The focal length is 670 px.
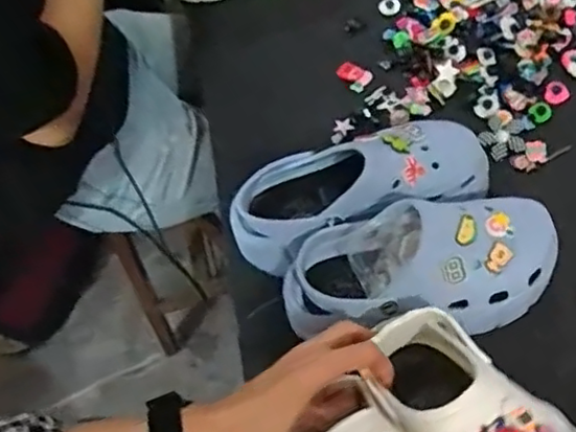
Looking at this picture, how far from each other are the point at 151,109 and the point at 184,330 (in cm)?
62.2

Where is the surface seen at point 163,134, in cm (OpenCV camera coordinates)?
(-16.8, -11.3, 101.2)

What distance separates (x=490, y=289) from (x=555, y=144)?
0.733 feet

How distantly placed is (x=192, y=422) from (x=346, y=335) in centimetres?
12.8

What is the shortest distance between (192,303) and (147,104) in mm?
551

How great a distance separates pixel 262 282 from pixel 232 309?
3.62 inches

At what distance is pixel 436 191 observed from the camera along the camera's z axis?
2.014ft

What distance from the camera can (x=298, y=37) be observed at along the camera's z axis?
3.060 ft

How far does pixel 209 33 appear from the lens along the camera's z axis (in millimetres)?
951

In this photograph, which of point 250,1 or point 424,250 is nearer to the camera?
point 424,250

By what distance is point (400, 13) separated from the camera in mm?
812

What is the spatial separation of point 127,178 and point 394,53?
0.422m

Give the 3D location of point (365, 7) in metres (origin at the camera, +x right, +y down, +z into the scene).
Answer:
(0.101, -0.259, 0.851)

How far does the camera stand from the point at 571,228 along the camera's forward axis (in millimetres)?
639

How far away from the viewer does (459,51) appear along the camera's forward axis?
75.6 centimetres

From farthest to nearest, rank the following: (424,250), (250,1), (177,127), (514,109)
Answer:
(177,127), (250,1), (514,109), (424,250)

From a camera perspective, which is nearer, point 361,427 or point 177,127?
point 361,427

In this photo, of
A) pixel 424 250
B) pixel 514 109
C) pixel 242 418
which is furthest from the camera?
pixel 514 109

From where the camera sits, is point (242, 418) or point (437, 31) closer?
point (242, 418)

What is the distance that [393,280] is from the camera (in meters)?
0.557

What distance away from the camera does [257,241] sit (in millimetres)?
631

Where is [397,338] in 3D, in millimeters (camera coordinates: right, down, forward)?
(89, 98, 523)

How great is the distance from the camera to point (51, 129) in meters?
0.797
